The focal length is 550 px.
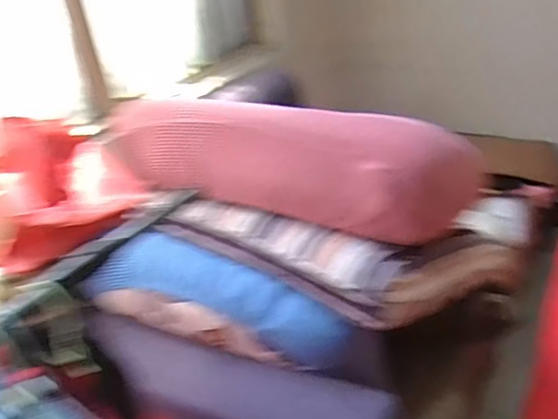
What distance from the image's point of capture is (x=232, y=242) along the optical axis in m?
1.06

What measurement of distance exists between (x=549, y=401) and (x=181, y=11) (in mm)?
1749

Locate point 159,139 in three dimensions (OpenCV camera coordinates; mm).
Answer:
(-258, -150, 1204)

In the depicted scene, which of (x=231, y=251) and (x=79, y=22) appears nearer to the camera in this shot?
(x=231, y=251)

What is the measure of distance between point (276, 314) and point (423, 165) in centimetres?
38.7

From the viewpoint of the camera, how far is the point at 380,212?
895 mm

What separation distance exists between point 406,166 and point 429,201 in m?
0.09

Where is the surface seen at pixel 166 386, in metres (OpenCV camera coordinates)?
(-0.209, 0.330, 1.039)

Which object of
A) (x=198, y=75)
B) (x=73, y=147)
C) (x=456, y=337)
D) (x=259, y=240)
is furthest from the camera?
(x=198, y=75)

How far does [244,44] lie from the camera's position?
2489 millimetres

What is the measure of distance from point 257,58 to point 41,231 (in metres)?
1.51

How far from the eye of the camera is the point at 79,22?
65.86 inches

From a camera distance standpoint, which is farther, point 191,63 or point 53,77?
point 191,63

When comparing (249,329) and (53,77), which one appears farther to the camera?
(53,77)

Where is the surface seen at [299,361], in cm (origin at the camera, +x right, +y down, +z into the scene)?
(3.8, 27.9, 101.3)

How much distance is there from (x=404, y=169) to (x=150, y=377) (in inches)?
24.21

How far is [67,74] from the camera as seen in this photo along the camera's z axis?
169.3 centimetres

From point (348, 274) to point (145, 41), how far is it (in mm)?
1489

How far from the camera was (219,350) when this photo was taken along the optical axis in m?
1.07

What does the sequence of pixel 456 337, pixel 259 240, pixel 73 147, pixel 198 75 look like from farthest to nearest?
pixel 198 75, pixel 73 147, pixel 456 337, pixel 259 240

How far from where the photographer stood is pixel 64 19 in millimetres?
1660

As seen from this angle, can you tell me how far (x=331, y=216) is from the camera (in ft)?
3.18

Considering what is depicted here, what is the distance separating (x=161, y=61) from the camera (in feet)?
6.89
